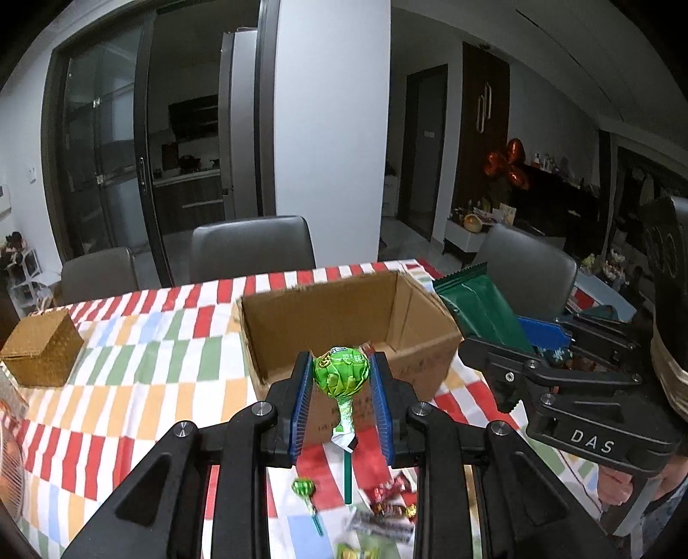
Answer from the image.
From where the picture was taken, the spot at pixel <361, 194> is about 139.5 cm away.
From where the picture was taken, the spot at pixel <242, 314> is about 29.0 cm away.
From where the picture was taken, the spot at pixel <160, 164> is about 266.7 cm away.
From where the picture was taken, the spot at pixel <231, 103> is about 111.5 cm away.
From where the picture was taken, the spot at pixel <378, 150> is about 127.4 cm away.
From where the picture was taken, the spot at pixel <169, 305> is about 53.8 cm away.
